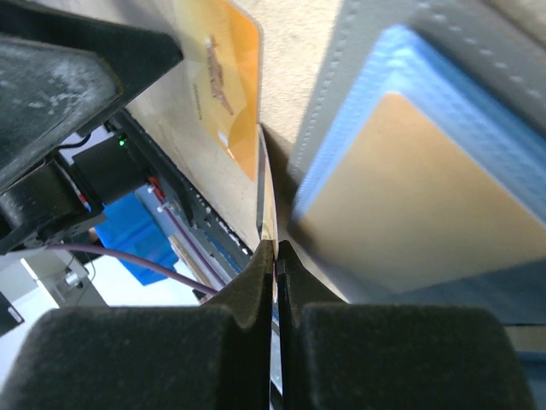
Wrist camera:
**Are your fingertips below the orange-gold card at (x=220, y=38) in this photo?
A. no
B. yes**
B. yes

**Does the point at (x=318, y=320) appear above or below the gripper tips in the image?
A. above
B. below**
B. below

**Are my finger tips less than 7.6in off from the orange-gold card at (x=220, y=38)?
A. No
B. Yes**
B. Yes

